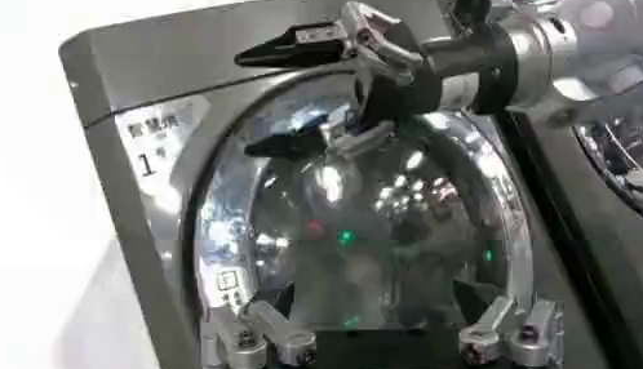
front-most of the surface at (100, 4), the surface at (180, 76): The surface at (180, 76).
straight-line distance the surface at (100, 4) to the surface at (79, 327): 105 cm.
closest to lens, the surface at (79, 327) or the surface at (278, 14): The surface at (278, 14).
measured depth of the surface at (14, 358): 113 cm.
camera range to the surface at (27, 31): 142 cm.
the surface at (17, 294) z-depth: 118 cm.
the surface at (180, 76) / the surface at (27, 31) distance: 111 cm.
